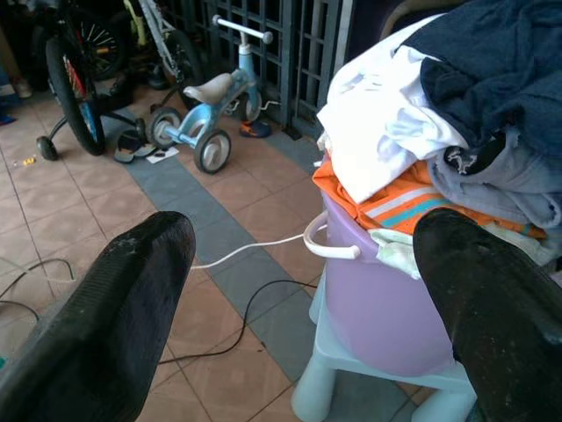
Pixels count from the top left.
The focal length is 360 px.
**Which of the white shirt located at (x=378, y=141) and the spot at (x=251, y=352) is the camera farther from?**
The spot at (x=251, y=352).

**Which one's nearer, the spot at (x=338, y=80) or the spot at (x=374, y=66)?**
The spot at (x=374, y=66).

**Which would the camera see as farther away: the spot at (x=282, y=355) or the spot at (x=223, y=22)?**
The spot at (x=223, y=22).

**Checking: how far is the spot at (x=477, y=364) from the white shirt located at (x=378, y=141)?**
30.4 cm.

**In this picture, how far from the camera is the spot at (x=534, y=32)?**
33.3 cm.

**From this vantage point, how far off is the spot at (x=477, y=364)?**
7.5 cm.

